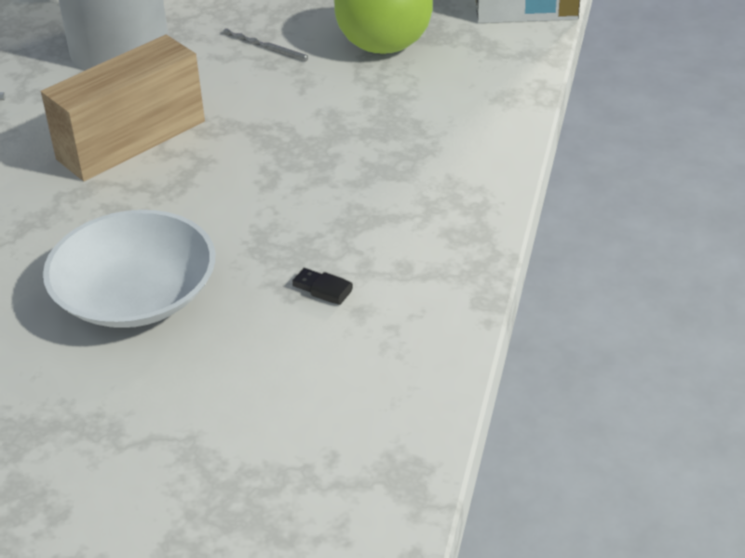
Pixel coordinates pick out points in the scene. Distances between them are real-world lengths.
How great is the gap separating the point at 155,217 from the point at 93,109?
0.276ft

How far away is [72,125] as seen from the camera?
0.76 meters

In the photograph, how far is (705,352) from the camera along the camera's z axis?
1594mm

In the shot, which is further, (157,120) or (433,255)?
(157,120)

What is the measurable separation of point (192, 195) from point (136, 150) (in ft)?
0.18

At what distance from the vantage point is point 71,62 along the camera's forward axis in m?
0.88

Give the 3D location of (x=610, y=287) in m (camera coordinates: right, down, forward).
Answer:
(0.296, 0.011, 1.685)

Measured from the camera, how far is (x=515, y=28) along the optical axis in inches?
35.44

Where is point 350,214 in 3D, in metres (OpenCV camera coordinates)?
(-0.012, -0.036, 0.756)

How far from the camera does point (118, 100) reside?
77.4 centimetres

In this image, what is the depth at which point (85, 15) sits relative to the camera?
84.5 cm

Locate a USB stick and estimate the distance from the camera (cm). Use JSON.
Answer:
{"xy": [323, 285], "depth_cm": 70.0}

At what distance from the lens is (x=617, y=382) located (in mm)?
1562

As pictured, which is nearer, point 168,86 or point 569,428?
point 168,86

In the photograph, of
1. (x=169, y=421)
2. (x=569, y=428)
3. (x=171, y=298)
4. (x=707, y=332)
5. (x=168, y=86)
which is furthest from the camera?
(x=707, y=332)

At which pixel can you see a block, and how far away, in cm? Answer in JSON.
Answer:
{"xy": [124, 106], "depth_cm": 77.9}

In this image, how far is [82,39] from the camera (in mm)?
859

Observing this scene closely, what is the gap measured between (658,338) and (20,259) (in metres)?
1.03

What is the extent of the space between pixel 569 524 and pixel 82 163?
80.1 cm
